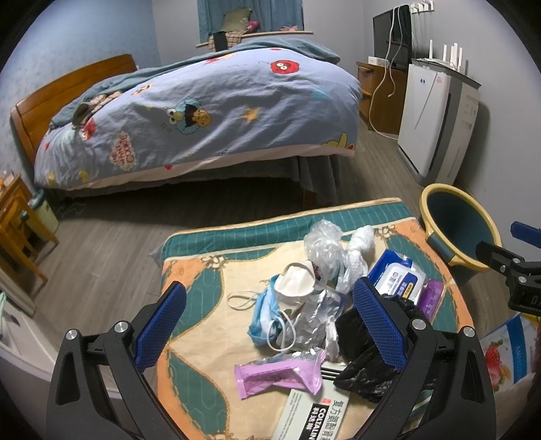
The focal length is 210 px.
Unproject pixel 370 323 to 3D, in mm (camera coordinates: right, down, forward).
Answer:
(49, 49, 85)

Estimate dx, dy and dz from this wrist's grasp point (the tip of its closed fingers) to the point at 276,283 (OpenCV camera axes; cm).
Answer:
(0.8, 4.0, 12.3)

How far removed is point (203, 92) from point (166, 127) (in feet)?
0.549

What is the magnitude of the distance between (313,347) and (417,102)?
3.646 ft

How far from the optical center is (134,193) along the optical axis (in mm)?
944

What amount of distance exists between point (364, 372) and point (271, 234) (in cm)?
26.7

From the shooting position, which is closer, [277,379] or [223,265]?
[277,379]

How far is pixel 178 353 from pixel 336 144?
1.706 feet

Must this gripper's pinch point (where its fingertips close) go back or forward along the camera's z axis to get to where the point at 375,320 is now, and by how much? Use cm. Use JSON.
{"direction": "back", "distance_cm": 4.9}

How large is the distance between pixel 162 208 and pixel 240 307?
0.714 meters

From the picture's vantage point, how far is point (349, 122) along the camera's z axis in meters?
0.428

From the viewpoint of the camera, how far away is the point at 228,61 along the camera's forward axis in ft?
1.605

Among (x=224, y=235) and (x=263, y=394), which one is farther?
(x=224, y=235)

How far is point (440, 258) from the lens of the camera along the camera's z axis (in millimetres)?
293

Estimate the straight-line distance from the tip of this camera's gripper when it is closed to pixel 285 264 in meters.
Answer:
0.209

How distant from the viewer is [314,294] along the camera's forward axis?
0.247 m

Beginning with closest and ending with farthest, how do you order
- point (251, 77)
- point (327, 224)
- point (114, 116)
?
point (327, 224), point (251, 77), point (114, 116)

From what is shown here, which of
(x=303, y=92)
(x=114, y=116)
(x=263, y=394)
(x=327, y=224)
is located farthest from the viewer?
(x=114, y=116)

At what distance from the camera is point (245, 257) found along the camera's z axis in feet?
1.154

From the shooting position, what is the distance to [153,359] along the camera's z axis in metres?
0.064

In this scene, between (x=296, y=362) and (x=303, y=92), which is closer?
(x=296, y=362)

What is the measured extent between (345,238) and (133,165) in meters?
0.741

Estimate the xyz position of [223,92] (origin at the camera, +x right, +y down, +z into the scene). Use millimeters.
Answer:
(-131, -361, 481)

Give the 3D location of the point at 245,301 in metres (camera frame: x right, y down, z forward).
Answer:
(-0.038, 0.116, 0.296)

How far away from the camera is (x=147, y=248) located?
679mm

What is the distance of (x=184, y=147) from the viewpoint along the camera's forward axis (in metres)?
0.572

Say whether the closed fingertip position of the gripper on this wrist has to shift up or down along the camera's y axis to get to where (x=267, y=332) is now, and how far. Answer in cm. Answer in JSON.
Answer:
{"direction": "down", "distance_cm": 9.3}
